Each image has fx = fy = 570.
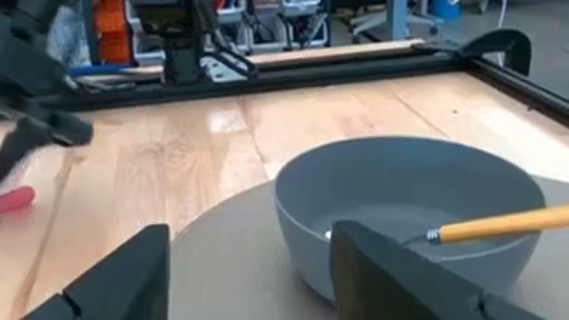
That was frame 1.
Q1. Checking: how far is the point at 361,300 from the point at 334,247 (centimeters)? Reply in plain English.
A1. Close to 1.5 cm.

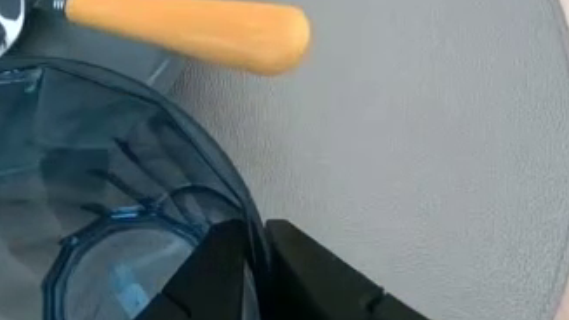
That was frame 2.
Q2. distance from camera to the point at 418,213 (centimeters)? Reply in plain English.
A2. Estimated at 22.3 cm.

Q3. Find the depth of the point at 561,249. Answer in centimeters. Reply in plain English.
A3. I'd say 22.0 cm.

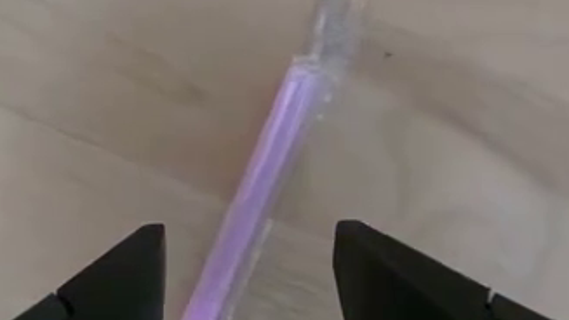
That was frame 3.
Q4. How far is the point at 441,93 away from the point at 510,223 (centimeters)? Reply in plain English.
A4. That's roughly 3.3 cm.

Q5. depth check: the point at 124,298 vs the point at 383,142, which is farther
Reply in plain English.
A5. The more distant is the point at 383,142.

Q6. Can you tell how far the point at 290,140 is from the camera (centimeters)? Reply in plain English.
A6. It's 12.1 cm away.

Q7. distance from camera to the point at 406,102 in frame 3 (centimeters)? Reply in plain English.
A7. It's about 12.3 cm away.

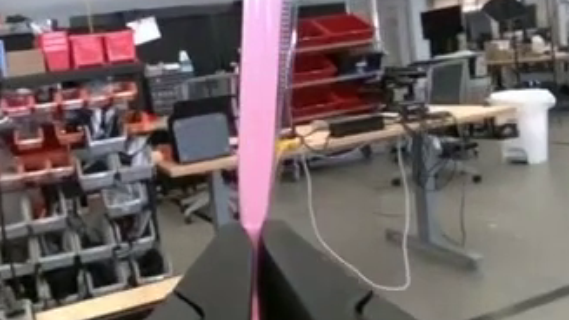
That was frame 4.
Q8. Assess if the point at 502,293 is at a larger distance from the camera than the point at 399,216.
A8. No.

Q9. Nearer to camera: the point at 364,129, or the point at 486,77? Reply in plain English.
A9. That would be the point at 364,129.

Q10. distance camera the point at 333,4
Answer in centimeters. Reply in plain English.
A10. I'd say 504.5 cm.

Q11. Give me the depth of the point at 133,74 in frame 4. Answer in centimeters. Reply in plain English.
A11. It's roughly 217.0 cm from the lens.

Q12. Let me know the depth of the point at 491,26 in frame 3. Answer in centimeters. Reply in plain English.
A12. Looks like 12.3 cm.

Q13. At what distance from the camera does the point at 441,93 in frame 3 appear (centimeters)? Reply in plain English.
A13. Around 12.4 cm.

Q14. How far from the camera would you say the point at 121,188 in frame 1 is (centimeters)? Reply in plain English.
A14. The depth is 50.2 cm.

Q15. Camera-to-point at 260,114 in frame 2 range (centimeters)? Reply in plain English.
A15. About 22.9 cm.

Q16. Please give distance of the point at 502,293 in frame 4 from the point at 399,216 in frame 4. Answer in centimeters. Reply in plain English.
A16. Best guess: 119.4 cm.

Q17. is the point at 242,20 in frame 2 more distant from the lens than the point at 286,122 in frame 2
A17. No.

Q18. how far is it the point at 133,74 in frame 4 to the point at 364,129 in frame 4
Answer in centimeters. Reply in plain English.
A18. Somewhere around 107.1 cm.

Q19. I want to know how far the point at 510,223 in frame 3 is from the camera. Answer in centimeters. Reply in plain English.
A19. Somewhere near 13.2 cm.

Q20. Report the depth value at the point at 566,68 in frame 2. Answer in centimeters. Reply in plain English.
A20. I'd say 23.9 cm.

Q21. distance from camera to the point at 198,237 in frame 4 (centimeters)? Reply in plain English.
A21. It's about 344.4 cm away.

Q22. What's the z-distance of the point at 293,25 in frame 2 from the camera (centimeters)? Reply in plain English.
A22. The camera is 14.5 cm from the point at 293,25 in frame 2.

